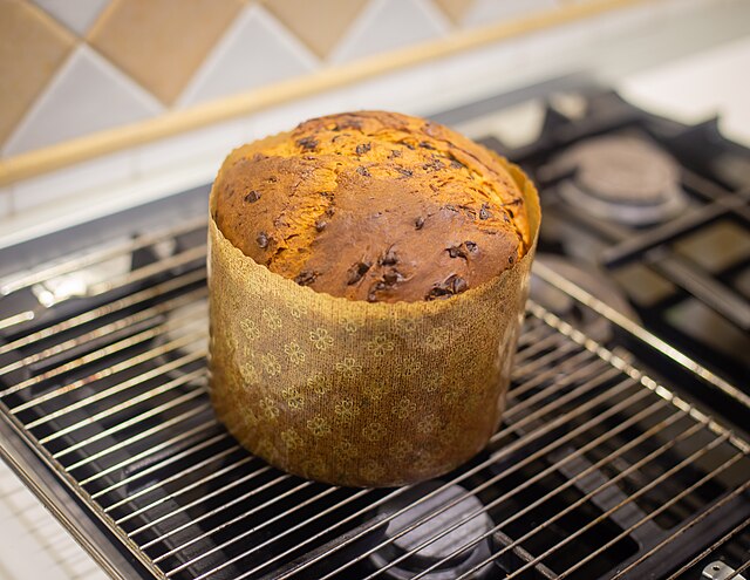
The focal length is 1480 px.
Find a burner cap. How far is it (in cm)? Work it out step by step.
Location: (622, 181)
Opposite edges: (554, 163), (684, 196)
Span in the image = √((684 − 554)² + (196 − 163)²) = 134 px
Physical span ≈ 9.8 cm
Depth = focal length × physical span / span in the image = 1480 × 9.8 / 134 = 108.2 cm
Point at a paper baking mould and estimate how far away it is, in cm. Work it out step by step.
Location: (361, 368)
Opposite edges: (211, 368), (509, 370)
Span in the image = √((509 − 211)² + (370 − 368)²) = 298 px
Physical span ≈ 15.5 cm
Depth = focal length × physical span / span in the image = 1480 × 15.5 / 298 = 77.0 cm
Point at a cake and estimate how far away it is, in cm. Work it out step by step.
Location: (367, 298)
Opposite edges: (339, 484), (391, 115)
Span in the image = √((391 − 339)² + (484 − 115)²) = 373 px
Physical span ≈ 19.3 cm
Depth = focal length × physical span / span in the image = 1480 × 19.3 / 373 = 76.6 cm
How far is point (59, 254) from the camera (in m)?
0.93
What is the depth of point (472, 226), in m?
0.77
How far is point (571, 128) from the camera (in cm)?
112.1
